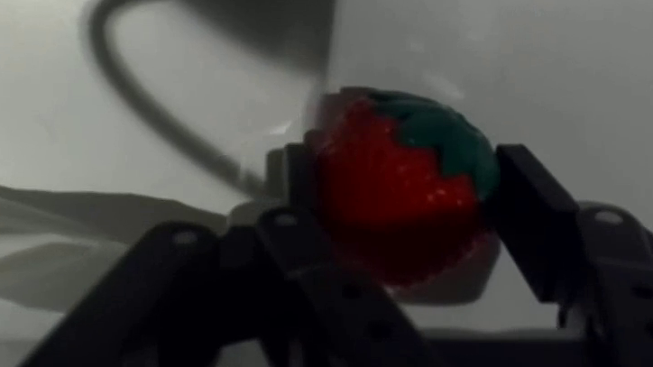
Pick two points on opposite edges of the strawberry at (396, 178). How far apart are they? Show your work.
Real span ≈ 4.2 cm
Edge pixels: (333, 122), (471, 245)
Span in pixels = √((471 - 333)² + (245 - 122)²) = 185 px
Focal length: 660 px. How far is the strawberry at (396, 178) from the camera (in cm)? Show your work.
Distance from the camera = focal length · real span / span in pixels = 660 · 4.2 / 185 = 15.0 cm
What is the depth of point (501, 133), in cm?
18.4
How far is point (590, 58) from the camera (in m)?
0.179
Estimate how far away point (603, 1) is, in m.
0.175
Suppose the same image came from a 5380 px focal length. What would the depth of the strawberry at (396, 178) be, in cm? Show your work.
Distance from the camera = focal length · real span / span in pixels = 5380 · 4.2 / 185 = 122.1 cm
